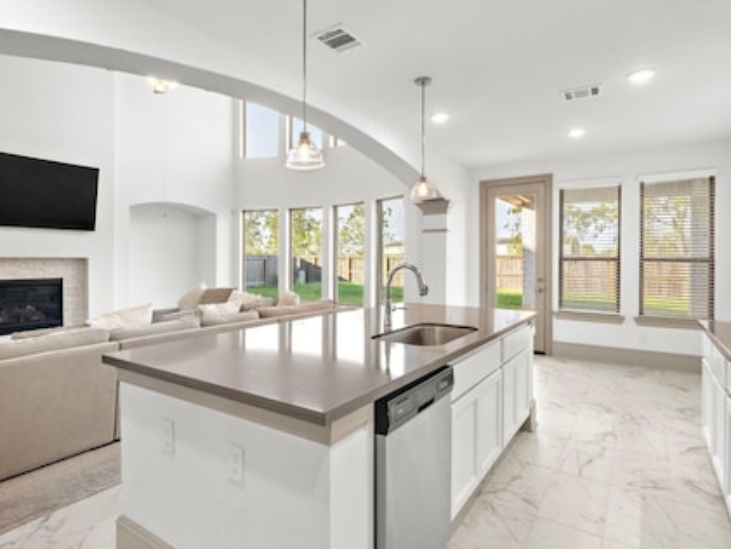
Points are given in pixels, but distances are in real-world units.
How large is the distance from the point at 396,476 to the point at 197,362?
0.84m

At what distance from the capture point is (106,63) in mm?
2465

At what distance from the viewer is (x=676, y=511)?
245 centimetres

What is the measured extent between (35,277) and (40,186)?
127 centimetres

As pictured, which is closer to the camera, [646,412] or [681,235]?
[646,412]

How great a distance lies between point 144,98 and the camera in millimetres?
7407

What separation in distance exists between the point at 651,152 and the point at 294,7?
5.04 metres

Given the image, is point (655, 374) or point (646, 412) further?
point (655, 374)

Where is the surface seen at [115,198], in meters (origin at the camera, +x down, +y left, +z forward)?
(-1.21, 4.02, 6.86)

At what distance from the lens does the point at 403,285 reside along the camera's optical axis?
7.33 metres

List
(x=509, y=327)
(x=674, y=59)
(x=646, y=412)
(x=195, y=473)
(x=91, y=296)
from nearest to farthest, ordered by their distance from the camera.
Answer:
(x=195, y=473) → (x=509, y=327) → (x=674, y=59) → (x=646, y=412) → (x=91, y=296)

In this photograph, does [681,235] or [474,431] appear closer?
[474,431]

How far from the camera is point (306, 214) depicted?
861cm

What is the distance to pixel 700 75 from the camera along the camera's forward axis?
3.48m

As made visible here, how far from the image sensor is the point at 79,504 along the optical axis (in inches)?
92.1

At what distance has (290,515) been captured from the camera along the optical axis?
133 cm

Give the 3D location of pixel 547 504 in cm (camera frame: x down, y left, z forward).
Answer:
(125, -99, 250)

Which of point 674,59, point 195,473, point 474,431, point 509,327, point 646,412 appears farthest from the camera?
point 646,412

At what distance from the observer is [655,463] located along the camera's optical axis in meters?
3.02

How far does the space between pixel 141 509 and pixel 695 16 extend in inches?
152

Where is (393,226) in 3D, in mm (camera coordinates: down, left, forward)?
(-808, -443, 7483)

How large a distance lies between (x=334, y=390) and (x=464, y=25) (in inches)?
96.9

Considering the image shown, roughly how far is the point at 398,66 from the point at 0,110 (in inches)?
217
